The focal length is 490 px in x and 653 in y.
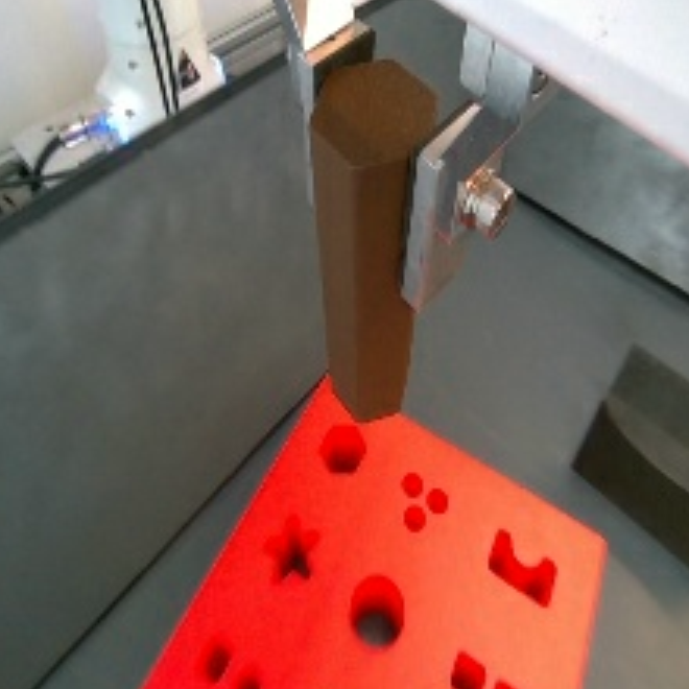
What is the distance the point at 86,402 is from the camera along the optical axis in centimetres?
36.3

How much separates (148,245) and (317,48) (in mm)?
299

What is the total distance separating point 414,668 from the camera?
304 mm

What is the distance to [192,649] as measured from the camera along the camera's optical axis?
31.2 cm

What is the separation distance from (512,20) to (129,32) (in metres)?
0.551

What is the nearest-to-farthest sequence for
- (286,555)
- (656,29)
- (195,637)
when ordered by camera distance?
(656,29) → (195,637) → (286,555)

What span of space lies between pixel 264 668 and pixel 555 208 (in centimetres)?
49.6

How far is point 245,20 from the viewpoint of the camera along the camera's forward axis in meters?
0.936

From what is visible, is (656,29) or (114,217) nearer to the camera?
(656,29)

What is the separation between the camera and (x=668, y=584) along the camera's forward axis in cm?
37.5

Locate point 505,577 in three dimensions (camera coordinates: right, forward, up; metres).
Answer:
(0.116, 0.353, -0.126)

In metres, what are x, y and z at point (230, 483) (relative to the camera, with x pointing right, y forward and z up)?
(-0.098, 0.425, -0.090)

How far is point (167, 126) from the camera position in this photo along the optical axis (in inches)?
16.12

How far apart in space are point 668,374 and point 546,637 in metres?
0.234

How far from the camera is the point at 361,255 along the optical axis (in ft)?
0.420

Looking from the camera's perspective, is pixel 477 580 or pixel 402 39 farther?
pixel 402 39

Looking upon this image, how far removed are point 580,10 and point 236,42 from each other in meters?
0.924

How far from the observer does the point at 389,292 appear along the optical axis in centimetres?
14.2

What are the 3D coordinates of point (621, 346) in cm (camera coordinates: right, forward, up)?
(28.2, 49.4, -0.1)

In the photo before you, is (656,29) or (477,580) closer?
(656,29)

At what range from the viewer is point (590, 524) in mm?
400

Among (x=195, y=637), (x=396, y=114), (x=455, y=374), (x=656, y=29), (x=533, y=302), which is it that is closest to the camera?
(x=656, y=29)

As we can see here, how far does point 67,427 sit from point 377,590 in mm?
239
